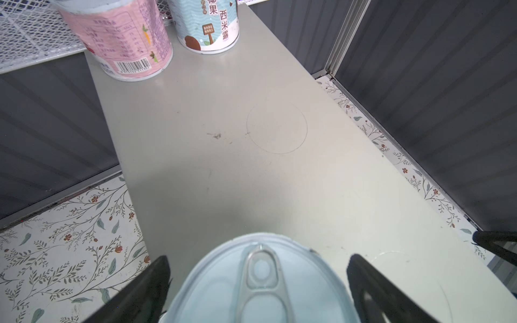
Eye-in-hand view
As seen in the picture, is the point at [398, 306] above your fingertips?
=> No.
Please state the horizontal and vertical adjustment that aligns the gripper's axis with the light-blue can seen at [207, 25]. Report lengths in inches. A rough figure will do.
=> Left: 2 inches, up: 5 inches.
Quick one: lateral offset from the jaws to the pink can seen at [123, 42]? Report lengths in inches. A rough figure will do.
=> Left: 4 inches.
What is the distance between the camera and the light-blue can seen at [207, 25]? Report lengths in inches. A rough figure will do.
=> Roughly 7 inches.
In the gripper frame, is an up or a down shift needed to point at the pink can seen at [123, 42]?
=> Up.
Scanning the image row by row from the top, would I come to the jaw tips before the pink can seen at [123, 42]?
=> No.
